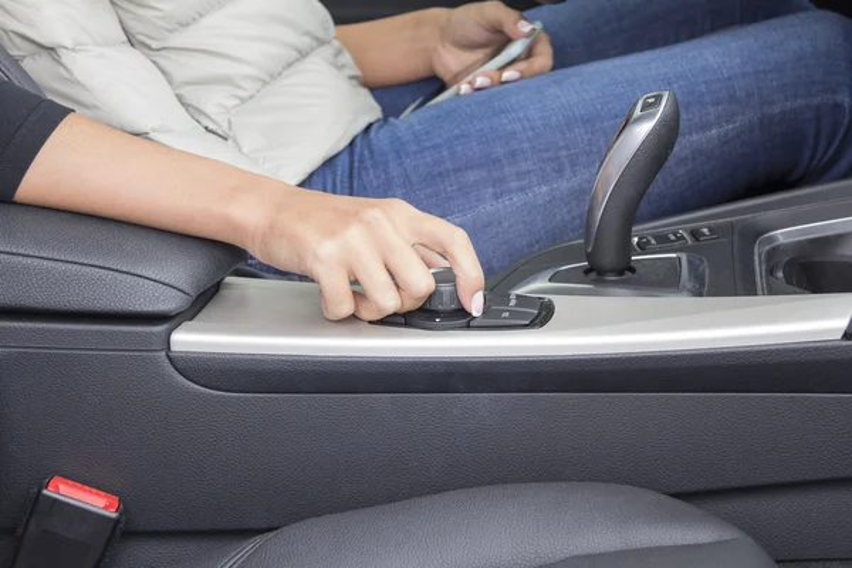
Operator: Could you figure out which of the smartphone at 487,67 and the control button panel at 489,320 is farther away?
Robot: the smartphone
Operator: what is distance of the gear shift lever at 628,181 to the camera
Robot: 1.039 m
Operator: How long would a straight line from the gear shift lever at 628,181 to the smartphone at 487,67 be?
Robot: 0.394 m
